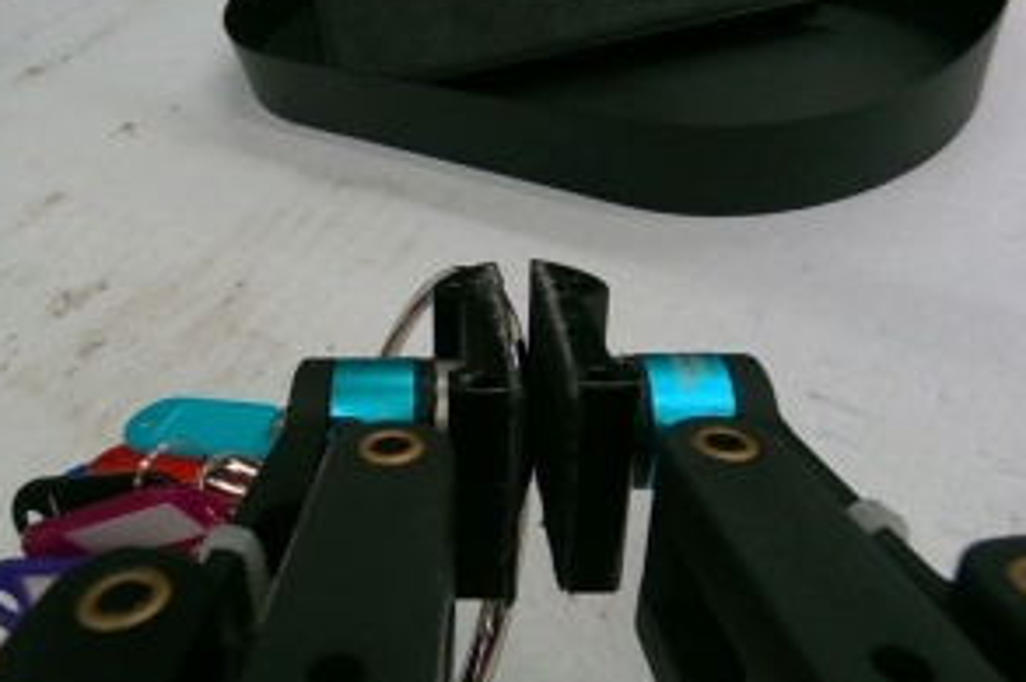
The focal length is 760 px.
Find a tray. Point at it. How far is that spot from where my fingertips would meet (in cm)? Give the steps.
Where the fingertips would meet: at (511, 428), depth ≈ 11.2 cm
Tray: at (646, 141), depth ≈ 20.8 cm
Ahead = object depth − fingertip depth = 20.8 − 11.2 = 9.6 cm
Right of the fingertips ≈ 4.5 cm
Down from the fingertips ≈ -7.1 cm
Distance = √(ahead² + right² + down²) = √(9.6² + 4.5² + (-7.1)²) = 12.8 cm
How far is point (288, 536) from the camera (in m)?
0.080
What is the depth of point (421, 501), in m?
0.068
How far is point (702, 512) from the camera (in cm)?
6.8
